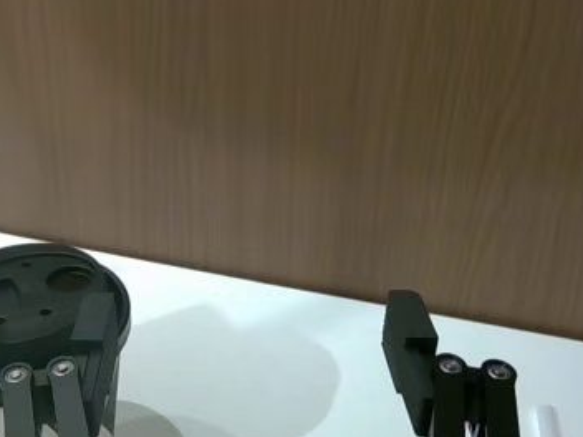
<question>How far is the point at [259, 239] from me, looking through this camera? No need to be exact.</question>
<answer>I'd say 47 cm.</answer>
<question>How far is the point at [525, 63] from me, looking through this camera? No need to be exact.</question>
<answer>I'd say 38 cm.</answer>
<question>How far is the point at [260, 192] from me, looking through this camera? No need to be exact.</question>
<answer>I'd say 45 cm.</answer>
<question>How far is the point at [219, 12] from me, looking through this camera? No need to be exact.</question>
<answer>I'd say 40 cm.</answer>
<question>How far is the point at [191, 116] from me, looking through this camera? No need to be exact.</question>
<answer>I'd say 43 cm.</answer>
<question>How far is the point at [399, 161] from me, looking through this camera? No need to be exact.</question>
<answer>I'd say 42 cm.</answer>
